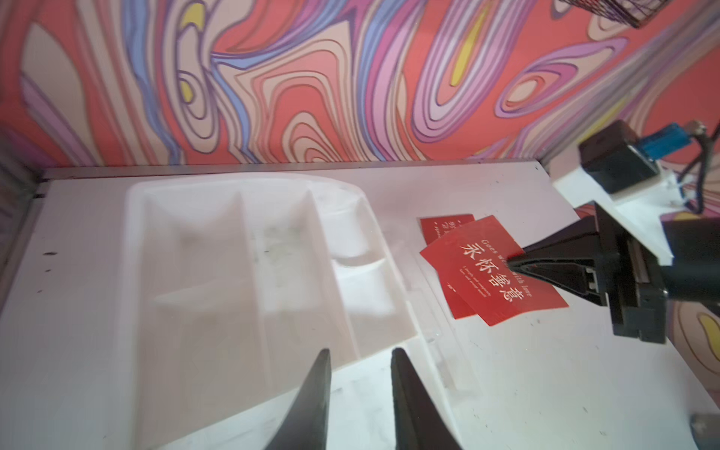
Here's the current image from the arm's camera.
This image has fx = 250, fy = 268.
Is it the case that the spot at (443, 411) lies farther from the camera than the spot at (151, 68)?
nope

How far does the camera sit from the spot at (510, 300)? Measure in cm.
26.8 cm

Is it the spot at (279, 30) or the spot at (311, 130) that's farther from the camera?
the spot at (311, 130)

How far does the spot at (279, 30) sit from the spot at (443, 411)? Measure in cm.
46.3 cm

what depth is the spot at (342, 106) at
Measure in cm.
48.8 cm

